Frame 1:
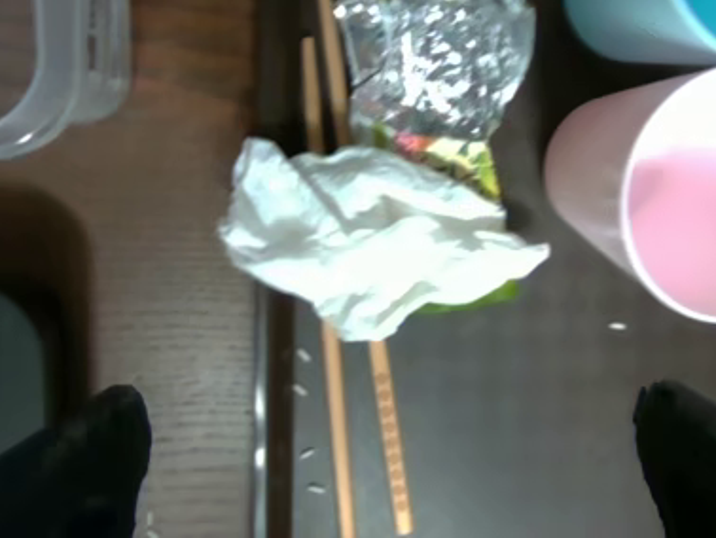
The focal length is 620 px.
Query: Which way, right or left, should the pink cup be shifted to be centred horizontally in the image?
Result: left
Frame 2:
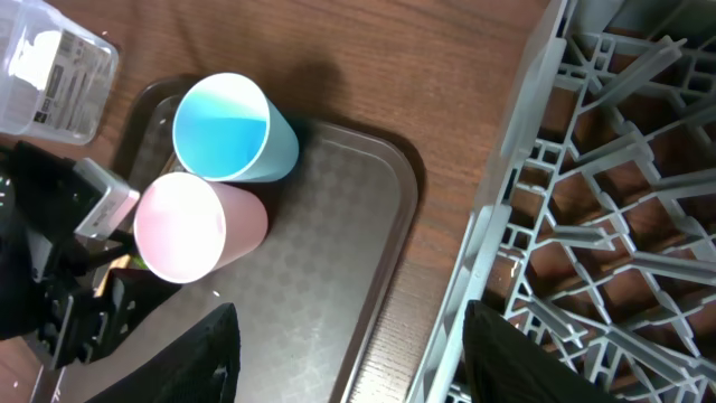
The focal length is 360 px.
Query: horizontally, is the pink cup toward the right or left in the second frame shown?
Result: left
